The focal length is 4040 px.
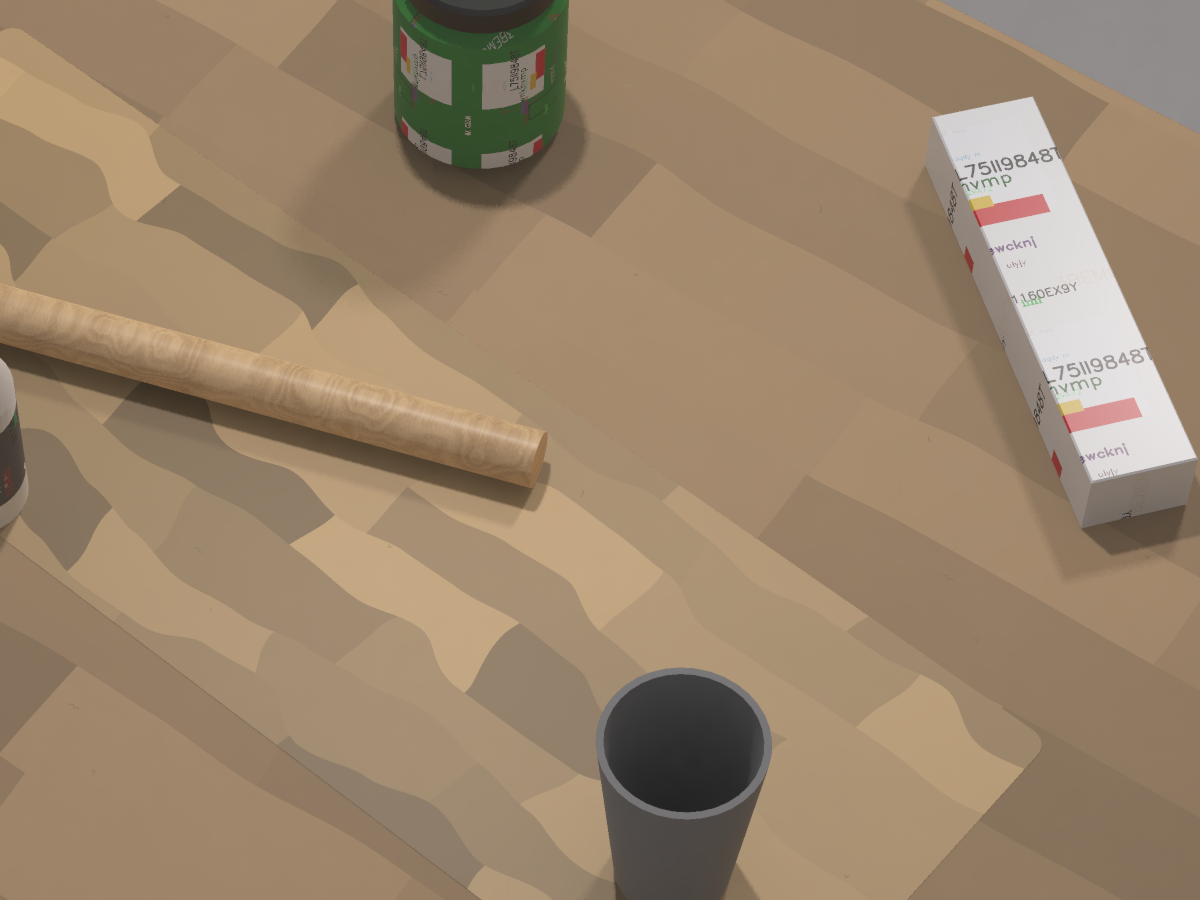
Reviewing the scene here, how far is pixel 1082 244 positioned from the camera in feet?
5.774

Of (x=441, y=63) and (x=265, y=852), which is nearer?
(x=265, y=852)

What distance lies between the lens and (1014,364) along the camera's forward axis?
5.767 ft

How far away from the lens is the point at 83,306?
5.711 ft

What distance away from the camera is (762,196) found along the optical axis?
181.4 cm

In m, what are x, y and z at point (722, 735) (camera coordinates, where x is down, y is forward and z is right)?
(0.111, 1.574, 0.048)

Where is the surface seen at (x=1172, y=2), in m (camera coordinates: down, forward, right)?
(-0.329, 2.970, 0.420)

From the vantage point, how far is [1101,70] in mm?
2930

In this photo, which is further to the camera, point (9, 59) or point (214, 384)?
point (9, 59)

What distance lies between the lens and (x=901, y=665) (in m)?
1.673

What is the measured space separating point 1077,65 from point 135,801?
58.00 inches

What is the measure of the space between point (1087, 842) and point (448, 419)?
1.053ft

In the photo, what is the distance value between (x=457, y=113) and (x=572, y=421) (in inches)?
5.95

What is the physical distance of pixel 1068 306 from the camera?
1740 millimetres

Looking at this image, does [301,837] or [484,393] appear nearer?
[301,837]

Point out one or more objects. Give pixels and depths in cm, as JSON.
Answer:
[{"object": "box", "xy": [1060, 313], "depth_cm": 173.8}]

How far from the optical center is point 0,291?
173.8 centimetres

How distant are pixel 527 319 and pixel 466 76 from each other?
4.30 inches
